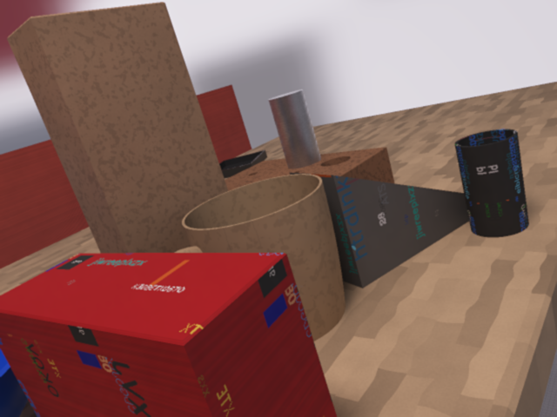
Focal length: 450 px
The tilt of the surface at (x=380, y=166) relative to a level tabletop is 90°.
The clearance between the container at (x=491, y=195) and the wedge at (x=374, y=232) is 0.5 cm.
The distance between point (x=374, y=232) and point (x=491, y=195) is 7.2 cm.
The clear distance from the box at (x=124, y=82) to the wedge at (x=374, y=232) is 4.0 cm.
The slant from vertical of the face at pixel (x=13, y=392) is 22°.
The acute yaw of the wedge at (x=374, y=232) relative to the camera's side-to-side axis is 32°.
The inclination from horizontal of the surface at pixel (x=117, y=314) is 0°.
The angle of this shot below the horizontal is 16°.
